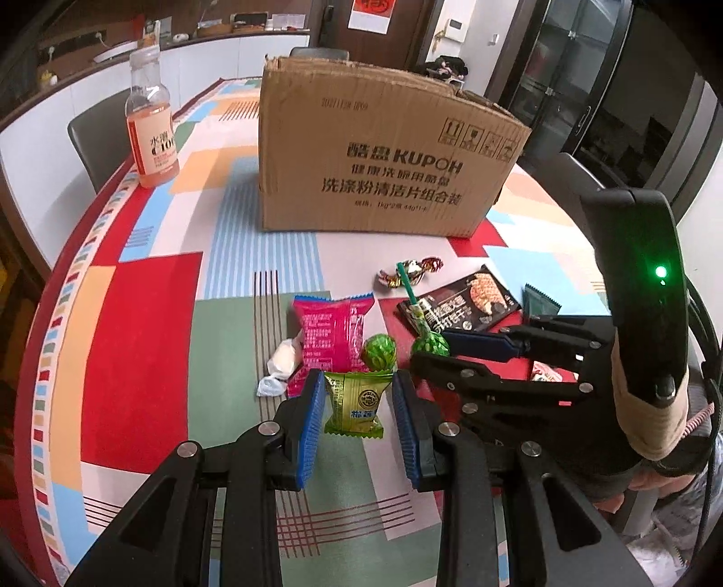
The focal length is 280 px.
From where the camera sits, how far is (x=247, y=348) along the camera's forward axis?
182 mm

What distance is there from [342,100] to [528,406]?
21.0 centimetres

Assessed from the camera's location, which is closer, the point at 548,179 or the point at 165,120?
the point at 165,120

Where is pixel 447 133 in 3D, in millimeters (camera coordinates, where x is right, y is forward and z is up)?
(71, 183, 139)

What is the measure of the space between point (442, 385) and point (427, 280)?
0.130m

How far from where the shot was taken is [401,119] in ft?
0.557

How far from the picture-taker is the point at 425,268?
0.237m

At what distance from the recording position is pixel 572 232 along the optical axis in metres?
0.419

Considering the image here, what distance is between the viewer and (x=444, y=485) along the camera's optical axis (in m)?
0.064

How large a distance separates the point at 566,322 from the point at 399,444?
13.6 cm

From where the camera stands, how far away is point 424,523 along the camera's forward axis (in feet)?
0.437

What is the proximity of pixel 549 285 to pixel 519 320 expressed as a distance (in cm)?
10.5

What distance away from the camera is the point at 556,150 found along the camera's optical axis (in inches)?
44.75

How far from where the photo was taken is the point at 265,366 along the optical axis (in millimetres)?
177

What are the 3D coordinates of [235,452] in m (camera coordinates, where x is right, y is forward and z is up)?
(-0.034, 0.064, -0.040)

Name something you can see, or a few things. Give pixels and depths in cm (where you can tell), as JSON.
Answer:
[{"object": "grey chair", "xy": [97, 135]}, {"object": "yellow-green candy packet", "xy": [355, 402], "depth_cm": 12.0}, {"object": "white candy", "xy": [282, 360], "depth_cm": 17.1}, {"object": "pink packet", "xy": [332, 339], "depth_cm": 16.7}, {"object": "large KUPOH cardboard box", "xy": [383, 170], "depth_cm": 20.9}, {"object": "pink drink bottle", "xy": [151, 135], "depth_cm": 21.7}]

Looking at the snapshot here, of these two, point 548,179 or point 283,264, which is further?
point 548,179

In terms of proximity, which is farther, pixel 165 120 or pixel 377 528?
pixel 165 120
